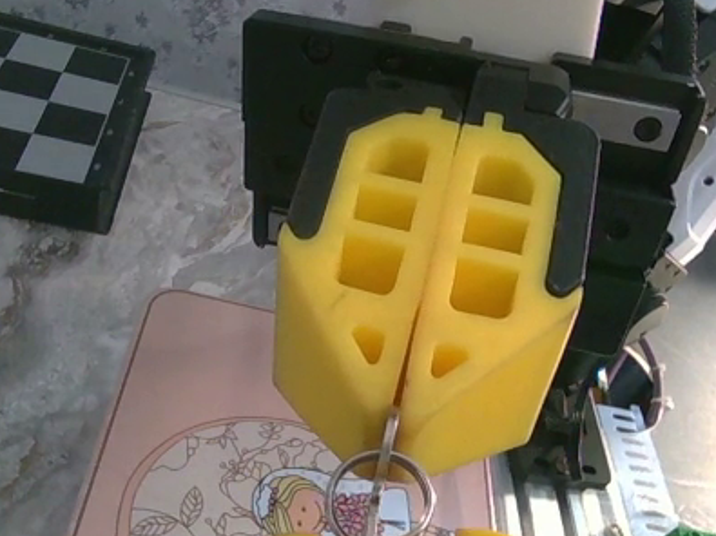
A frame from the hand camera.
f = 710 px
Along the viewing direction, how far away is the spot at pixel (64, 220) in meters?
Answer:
0.481 m
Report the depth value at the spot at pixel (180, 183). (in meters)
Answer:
0.551 m
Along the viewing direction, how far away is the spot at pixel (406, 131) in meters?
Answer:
0.132 m
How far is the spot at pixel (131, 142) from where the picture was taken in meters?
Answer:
0.541 m
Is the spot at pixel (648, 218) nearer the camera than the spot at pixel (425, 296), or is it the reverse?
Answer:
The spot at pixel (425, 296)
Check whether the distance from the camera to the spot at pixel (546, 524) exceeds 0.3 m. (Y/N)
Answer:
Y
